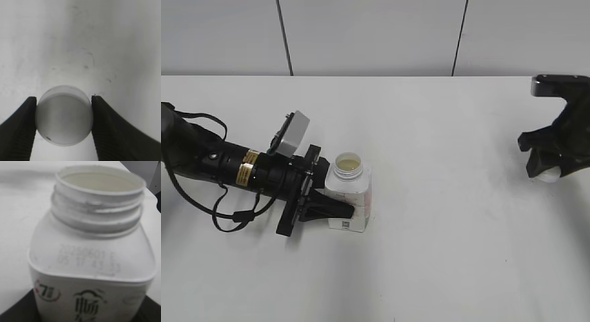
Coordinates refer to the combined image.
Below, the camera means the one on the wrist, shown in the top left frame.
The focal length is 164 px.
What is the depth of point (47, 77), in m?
0.173
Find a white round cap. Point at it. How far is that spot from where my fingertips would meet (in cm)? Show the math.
Where the fingertips would meet: pixel (64, 108), depth: about 12.1 cm
White round cap: pixel (64, 115), depth: about 10.3 cm
Ahead = object depth - fingertip depth = 10.3 - 12.1 = -1.8 cm
Right of the fingertips: about 0.0 cm
Down from the fingertips: about 0.0 cm
Distance = sqrt(ahead^2 + right^2 + down^2) = sqrt((-1.8)^2 + 0.0^2 + 0.0^2) = 1.8 cm
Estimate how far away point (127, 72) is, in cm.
16.9
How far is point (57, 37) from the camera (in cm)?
16.4
